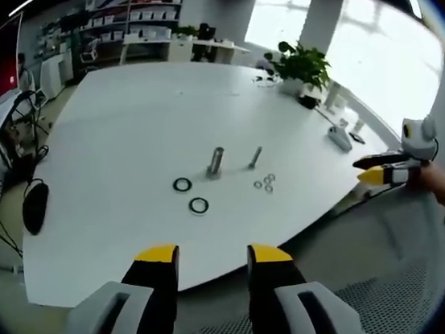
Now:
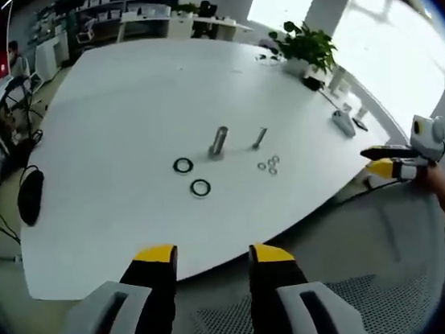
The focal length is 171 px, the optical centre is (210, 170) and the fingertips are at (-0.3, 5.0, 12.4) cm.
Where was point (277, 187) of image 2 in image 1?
[273, 204]
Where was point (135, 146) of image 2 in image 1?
[136, 166]
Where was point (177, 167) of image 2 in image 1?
[176, 186]
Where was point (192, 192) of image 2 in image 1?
[191, 210]
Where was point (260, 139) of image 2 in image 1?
[255, 159]
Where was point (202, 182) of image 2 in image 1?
[201, 200]
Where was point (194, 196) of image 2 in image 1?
[192, 213]
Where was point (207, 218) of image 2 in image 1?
[205, 233]
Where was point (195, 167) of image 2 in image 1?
[193, 186]
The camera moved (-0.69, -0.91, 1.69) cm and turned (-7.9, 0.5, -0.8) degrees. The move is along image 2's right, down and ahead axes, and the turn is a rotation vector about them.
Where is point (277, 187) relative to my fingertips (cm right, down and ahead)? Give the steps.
In image 1: (273, 204)
Lens distortion: small
With the camera's turn undone = (273, 204) rotated by (7.9, -0.5, 0.8) degrees = (270, 181)
Disparity in x = 270 − 277 = -7 px, too small to triangulate
Depth ≈ 31.7 cm
Right of the camera ≈ 13.1 cm
Down from the camera ≈ 3.4 cm
Offset = (right, down, depth) − fingertips = (13.1, 3.4, 31.7) − (-0.3, 5.0, 12.4) = (13.4, -1.6, 19.3) cm
If I closed now, would that point be between the fingertips? no
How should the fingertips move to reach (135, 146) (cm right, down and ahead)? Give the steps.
In image 1: (136, 166)
Lens distortion: small
With the camera's turn undone = (136, 166) rotated by (7.9, -0.5, 0.8) degrees = (133, 141)
Disparity in y = 141 − 146 = -5 px, too small to triangulate
Depth ≈ 31.0 cm
Right of the camera ≈ -14.7 cm
Down from the camera ≈ -4.8 cm
Offset = (right, down, depth) − fingertips = (-14.7, -4.8, 31.0) − (-0.3, 5.0, 12.4) = (-14.4, -9.8, 18.6) cm
If I closed now, would that point be between the fingertips? no
